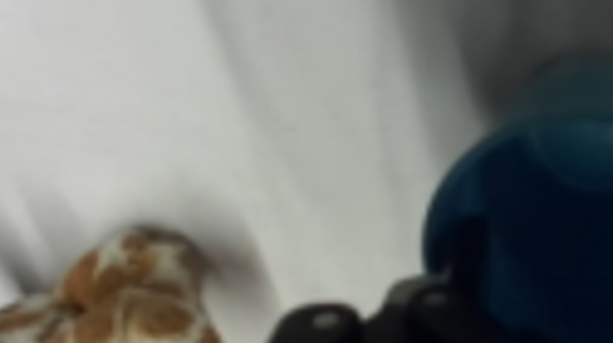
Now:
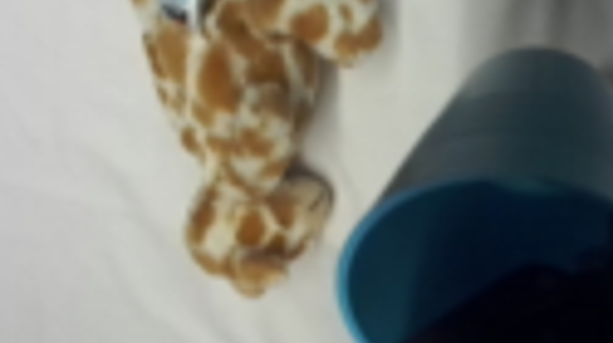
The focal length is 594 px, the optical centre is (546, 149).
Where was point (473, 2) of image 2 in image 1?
[351, 242]
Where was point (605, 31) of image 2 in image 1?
hidden
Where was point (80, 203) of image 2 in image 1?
out of view
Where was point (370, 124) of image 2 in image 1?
out of view
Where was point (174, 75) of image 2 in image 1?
out of view
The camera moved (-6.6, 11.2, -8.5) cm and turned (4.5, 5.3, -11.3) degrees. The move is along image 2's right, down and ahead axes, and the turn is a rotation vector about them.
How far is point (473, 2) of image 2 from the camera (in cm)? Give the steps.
In image 1: (351, 242)
Lens distortion: small
Without the rotation = (351, 242) rotated by (-4.5, -5.3, 11.3) degrees = (265, 247)
Disparity in y = 247 - 2 = 245 px
Pixels from centre = 247 - 149 = 98 px
Depth = (focal length × move down - pixels from centre × move ahead) / disparity = (594 × 11.2 - 98 × (-8.5)) / 245 = (6652.8 - (-833)) / 245 = 7485.8 / 245 = 30.6 cm
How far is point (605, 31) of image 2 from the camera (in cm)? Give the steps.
In image 1: hidden, so can't triangulate
Depth ≈ 30.8 cm
